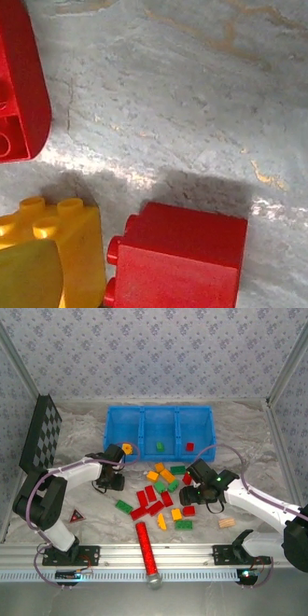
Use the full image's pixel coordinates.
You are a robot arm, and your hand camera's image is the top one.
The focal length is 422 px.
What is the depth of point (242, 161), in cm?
15.1
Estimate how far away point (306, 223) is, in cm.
15.1
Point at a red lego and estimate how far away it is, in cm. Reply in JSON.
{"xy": [178, 283], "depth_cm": 13.0}
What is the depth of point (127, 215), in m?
0.16
